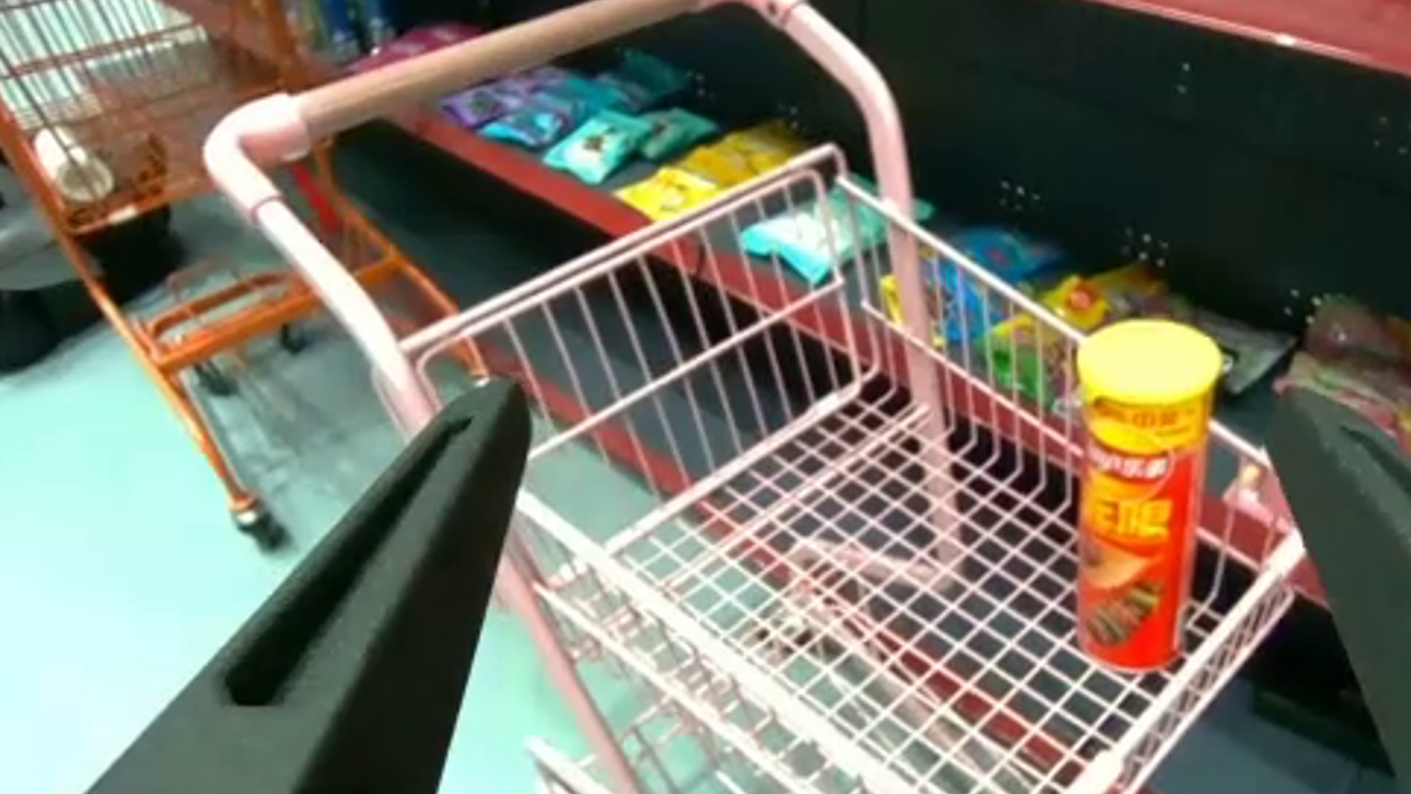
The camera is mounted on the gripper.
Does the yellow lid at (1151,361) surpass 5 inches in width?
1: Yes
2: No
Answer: 2
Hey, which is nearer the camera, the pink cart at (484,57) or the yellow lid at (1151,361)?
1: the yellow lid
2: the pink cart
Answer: 1
